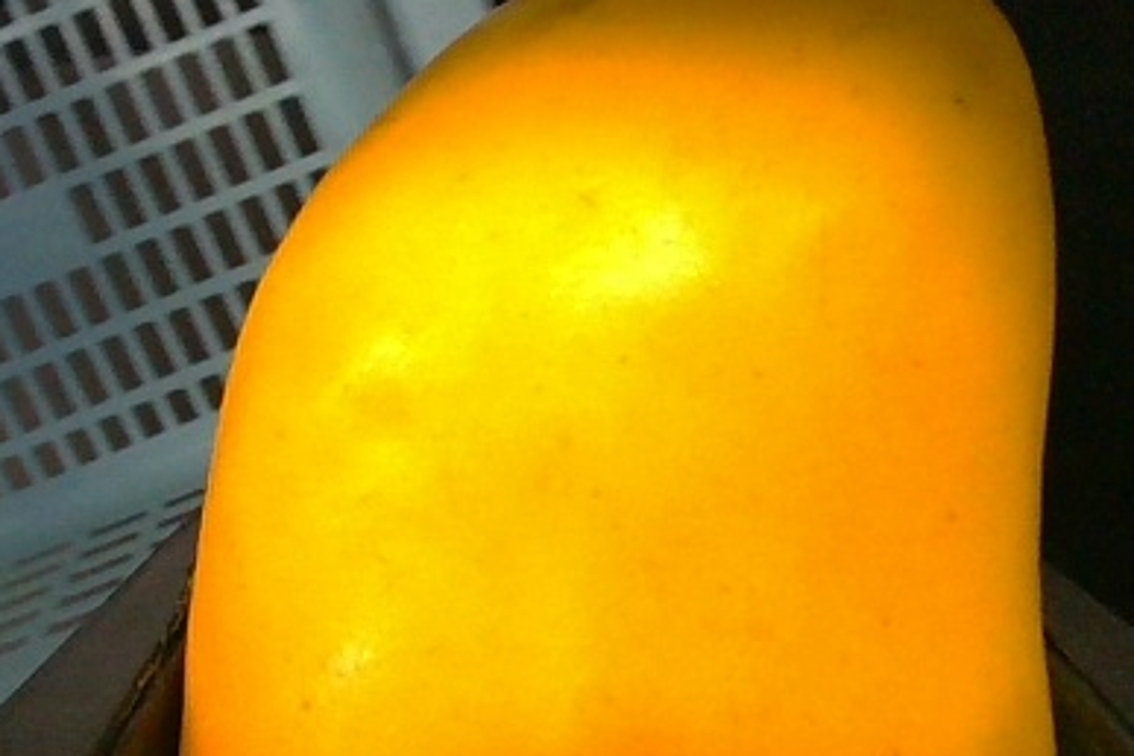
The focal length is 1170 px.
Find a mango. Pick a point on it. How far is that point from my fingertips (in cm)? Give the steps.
Where the fingertips would meet: pixel (549, 531), depth ≈ 10.0 cm
Mango: pixel (616, 613), depth ≈ 6.5 cm
Ahead = object depth - fingertip depth = 6.5 - 10.0 = -3.5 cm
Right of the fingertips ≈ 0.1 cm
Down from the fingertips ≈ -0.3 cm
Distance = √(ahead² + right² + down²) = √((-3.5)² + 0.1² + (-0.3)²) = 3.5 cm
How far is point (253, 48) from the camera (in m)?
0.41
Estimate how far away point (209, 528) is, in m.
0.08
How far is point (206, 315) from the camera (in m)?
0.42
